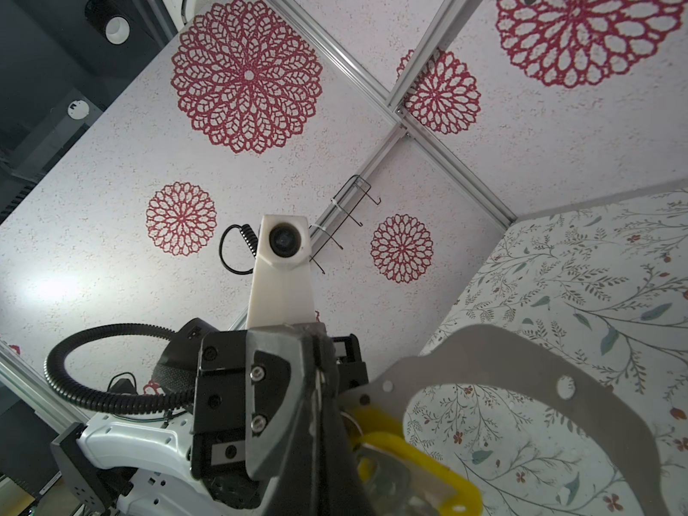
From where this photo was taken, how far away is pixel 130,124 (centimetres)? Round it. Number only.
65
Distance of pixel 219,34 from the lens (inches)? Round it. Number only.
27
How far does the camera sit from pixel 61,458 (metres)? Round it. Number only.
0.31
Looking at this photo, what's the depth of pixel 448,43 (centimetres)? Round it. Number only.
55
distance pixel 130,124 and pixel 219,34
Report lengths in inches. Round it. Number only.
12
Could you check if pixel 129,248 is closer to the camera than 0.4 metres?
No
